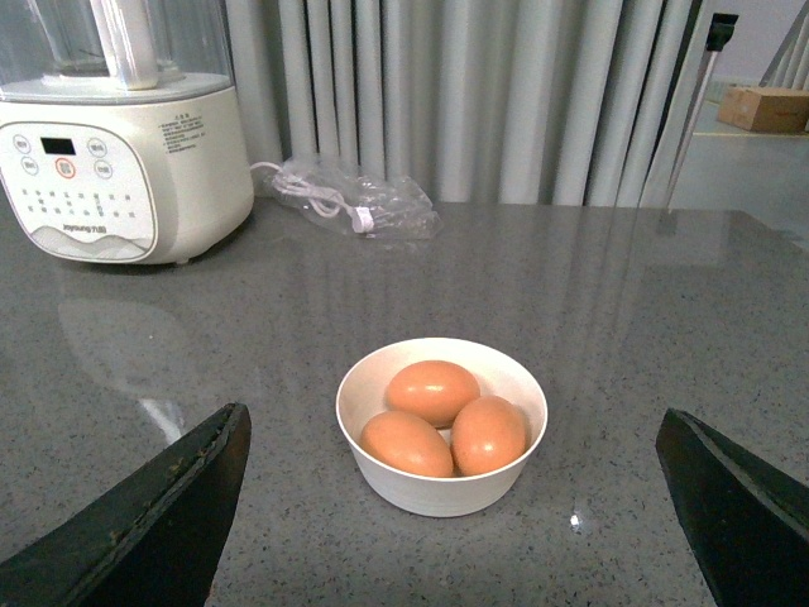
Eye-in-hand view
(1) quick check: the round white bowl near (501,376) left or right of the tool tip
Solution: Right.
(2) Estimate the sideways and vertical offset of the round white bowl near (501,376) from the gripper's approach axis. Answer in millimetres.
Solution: 51 mm to the right, 124 mm down.
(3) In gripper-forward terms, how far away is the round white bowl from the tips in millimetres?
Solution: 177 mm.
